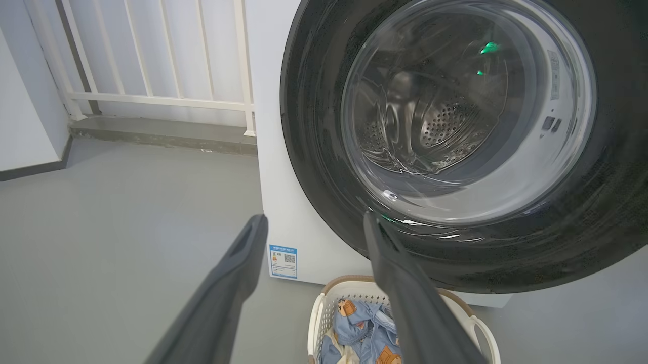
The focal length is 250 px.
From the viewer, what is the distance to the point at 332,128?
1.289 ft

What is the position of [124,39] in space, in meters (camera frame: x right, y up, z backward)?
(-0.852, 0.595, -1.065)

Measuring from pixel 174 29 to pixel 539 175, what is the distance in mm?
1292

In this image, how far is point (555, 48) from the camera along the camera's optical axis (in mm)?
319

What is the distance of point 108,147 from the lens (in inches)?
49.34

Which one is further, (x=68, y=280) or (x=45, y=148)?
(x=45, y=148)

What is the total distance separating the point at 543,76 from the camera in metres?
0.340

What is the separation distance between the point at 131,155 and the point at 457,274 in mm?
1389

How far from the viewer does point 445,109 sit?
40.3 centimetres

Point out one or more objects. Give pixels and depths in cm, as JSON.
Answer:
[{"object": "white railing", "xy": [151, 101], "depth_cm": 117.8}]

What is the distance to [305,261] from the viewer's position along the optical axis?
0.571m

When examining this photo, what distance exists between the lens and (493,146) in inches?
16.09

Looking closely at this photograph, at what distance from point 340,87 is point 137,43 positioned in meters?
1.135

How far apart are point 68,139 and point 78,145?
0.094 meters

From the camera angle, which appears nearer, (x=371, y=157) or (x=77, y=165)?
(x=371, y=157)

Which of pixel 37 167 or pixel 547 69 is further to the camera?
pixel 37 167

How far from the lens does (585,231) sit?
34.7 cm

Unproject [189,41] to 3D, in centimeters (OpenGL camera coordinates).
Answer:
(-54.8, 56.2, -103.9)
